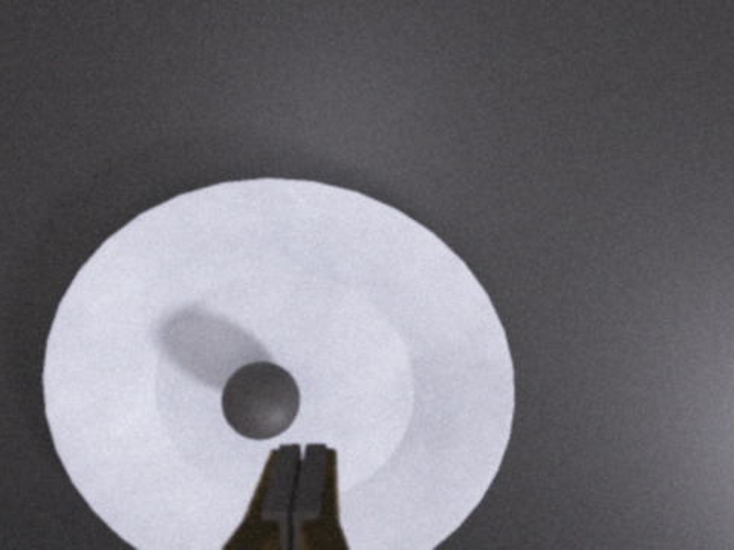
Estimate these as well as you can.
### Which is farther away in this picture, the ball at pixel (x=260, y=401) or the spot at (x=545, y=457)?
The spot at (x=545, y=457).

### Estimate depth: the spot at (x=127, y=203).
37.8 cm.

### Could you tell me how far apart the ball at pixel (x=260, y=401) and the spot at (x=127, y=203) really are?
12.0 cm.

